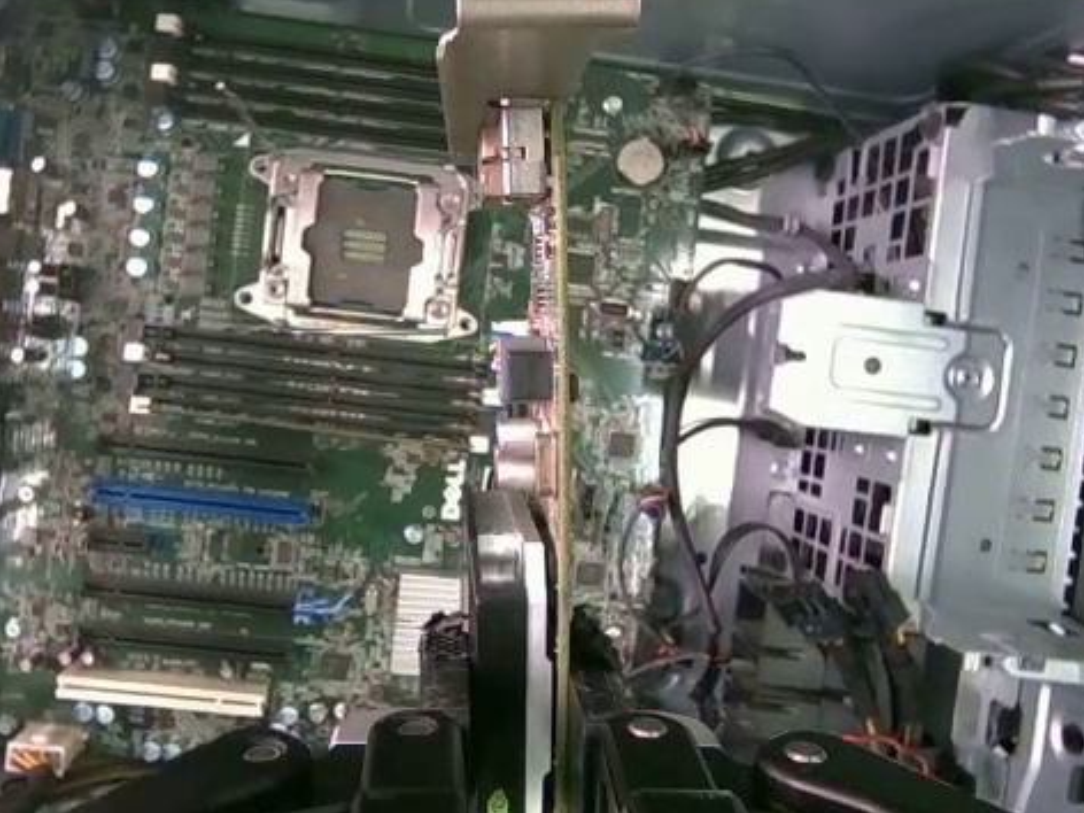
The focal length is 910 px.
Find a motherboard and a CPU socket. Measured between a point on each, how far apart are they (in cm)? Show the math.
Motherboard: at (249, 302), depth ≈ 38.2 cm
CPU socket: at (366, 233), depth ≈ 38.4 cm
Offset across the image ≈ 5.7 cm
Depth offset = 38.4 − 38.2 = 0.2 cm
Distance = √(offset across the image² + depth offset²) = √(5.7² + 0.2²) = 5.7 cm
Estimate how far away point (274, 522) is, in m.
0.39
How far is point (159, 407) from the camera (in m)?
0.37
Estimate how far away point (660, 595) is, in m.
0.40
